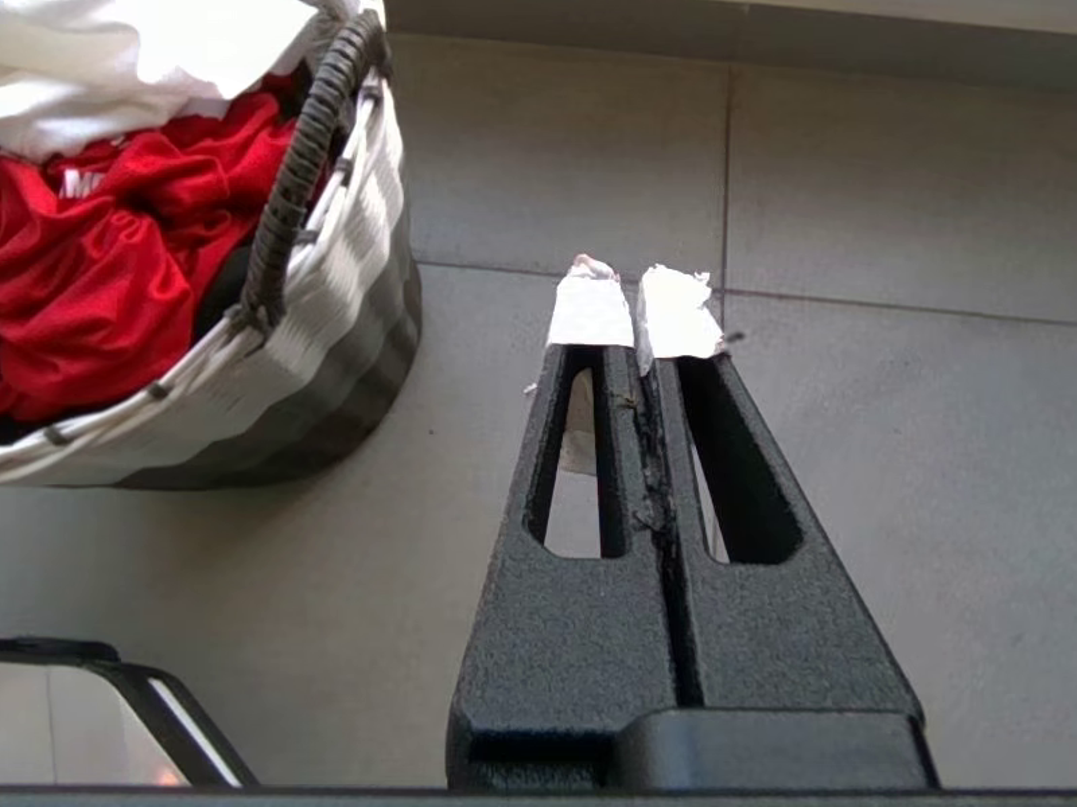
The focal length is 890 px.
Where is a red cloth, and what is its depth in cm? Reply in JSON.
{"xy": [51, 291], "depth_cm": 35.2}
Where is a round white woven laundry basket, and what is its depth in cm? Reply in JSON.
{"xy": [244, 398], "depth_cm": 42.2}
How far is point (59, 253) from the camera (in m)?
0.35
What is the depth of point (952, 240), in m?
0.76
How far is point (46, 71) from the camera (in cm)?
35.5
